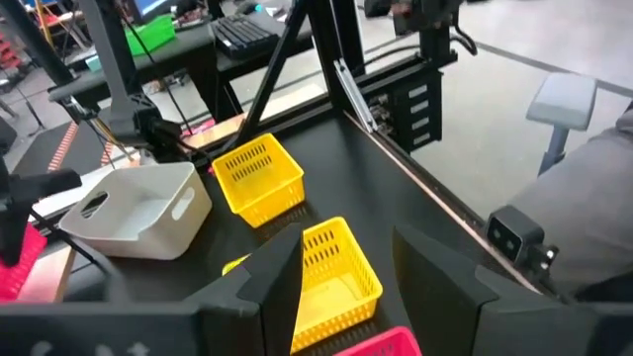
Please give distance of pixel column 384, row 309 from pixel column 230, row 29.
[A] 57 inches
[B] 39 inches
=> [B] 39 inches
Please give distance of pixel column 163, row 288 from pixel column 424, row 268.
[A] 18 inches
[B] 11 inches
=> [A] 18 inches
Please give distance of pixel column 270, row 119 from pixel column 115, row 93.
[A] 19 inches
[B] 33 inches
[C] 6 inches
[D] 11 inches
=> [D] 11 inches
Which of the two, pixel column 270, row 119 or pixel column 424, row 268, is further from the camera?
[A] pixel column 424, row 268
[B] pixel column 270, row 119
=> [B] pixel column 270, row 119
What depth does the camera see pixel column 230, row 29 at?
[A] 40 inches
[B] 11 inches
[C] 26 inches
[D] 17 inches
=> [A] 40 inches
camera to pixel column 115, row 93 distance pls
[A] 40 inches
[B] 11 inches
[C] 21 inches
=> [C] 21 inches
